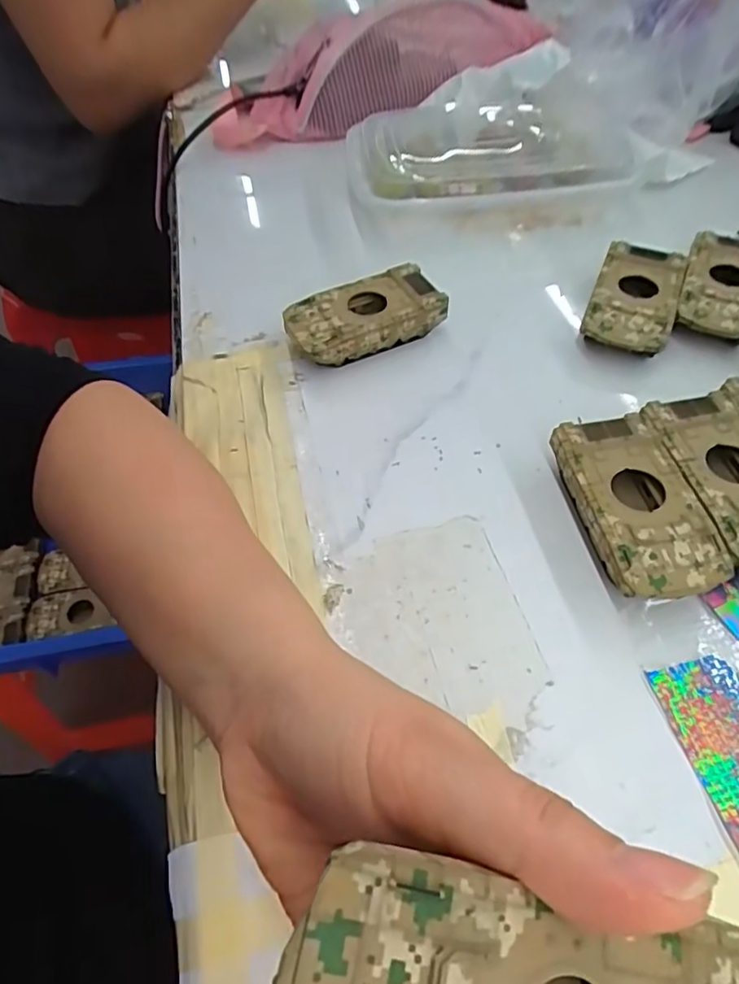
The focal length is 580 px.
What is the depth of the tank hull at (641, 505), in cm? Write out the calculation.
Edges: (593, 422), (682, 597)
Real span ≈ 9.5 cm
Apparent span = √((682 - 593)² + (597 - 422)²) = 196 px
Depth = focal length · real span / apparent span = 580 · 9.5 / 196 = 28.1 cm
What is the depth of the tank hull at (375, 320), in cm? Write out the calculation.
Edges: (291, 346), (445, 293)
Real span ≈ 10.3 cm
Apparent span = √((445 - 291)² + (346 - 293)²) = 163 px
Depth = focal length · real span / apparent span = 580 · 10.3 / 163 = 36.7 cm
